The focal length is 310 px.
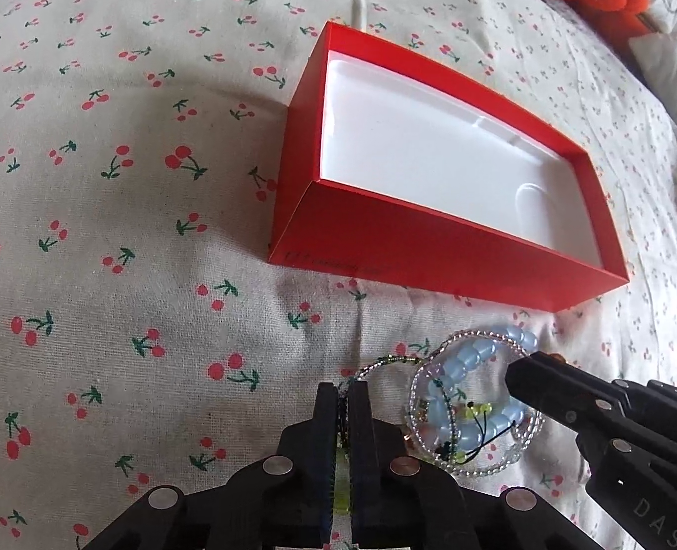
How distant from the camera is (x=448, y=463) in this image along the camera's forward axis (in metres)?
0.14

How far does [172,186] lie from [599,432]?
0.19m

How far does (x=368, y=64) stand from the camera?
151 mm

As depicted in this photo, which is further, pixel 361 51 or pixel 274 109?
pixel 274 109

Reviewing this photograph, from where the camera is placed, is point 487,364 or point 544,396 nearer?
point 544,396

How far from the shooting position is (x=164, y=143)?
140 mm

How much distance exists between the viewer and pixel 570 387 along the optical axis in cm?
11.9

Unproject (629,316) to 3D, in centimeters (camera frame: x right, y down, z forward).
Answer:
(23.8, 3.1, 23.0)

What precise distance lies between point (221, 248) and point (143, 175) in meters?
0.05

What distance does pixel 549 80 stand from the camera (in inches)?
12.75

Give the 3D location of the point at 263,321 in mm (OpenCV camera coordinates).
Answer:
(-28, 17, 135)

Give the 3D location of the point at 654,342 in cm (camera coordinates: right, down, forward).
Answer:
(28.7, 5.7, 23.7)

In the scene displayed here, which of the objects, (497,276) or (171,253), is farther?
(497,276)

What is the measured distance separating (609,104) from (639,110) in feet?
0.32

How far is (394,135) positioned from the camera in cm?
14.9

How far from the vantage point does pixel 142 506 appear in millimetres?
59

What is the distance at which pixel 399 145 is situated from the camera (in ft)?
0.48

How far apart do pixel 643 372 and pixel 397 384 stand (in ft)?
0.79

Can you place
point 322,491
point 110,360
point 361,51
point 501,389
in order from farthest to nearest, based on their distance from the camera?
point 501,389 → point 361,51 → point 110,360 → point 322,491

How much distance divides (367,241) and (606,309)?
0.684ft

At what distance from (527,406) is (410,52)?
0.19 meters

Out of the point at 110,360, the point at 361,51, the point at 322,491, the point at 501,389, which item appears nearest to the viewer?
the point at 322,491

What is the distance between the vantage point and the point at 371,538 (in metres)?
0.06
